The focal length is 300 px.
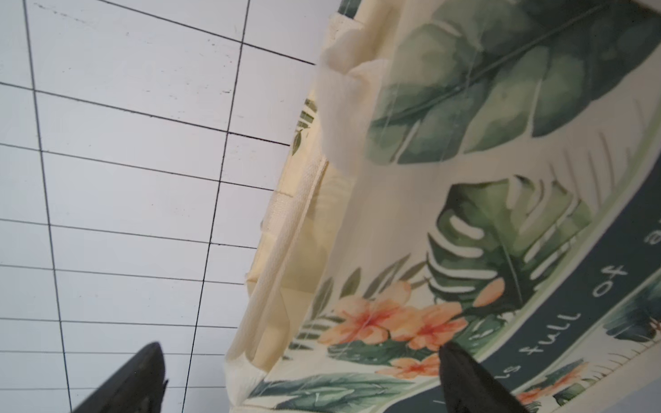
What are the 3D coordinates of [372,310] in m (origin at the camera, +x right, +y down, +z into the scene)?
(0.016, 0.038, 0.126)

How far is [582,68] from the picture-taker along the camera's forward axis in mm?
99

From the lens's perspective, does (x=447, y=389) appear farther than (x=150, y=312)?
No

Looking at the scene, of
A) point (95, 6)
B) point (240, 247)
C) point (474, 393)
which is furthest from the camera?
point (240, 247)

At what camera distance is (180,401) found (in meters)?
0.480

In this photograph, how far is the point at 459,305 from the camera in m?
0.136

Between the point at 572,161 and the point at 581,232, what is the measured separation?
0.033m

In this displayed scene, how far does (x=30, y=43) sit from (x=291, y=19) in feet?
0.671

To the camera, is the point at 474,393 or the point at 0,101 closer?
the point at 474,393

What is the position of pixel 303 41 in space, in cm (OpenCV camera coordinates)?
(-2.4, -13.4, 25.3)

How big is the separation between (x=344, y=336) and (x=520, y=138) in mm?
97

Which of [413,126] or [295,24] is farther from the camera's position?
[295,24]

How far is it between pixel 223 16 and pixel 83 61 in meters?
0.119

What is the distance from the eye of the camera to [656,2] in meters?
0.093

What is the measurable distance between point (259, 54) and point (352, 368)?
0.230 m

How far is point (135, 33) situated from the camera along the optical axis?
0.220m

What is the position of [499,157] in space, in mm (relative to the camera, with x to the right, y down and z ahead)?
(56, -16, 107)

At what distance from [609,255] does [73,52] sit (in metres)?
0.357

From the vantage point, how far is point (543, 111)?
10.3 centimetres

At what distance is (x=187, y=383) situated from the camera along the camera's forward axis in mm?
461

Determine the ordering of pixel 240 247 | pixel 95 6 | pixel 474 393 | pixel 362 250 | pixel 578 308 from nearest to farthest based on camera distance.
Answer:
pixel 474 393 < pixel 362 250 < pixel 578 308 < pixel 95 6 < pixel 240 247

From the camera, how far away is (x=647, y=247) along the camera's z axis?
14.4 centimetres

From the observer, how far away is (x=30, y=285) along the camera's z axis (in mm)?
312
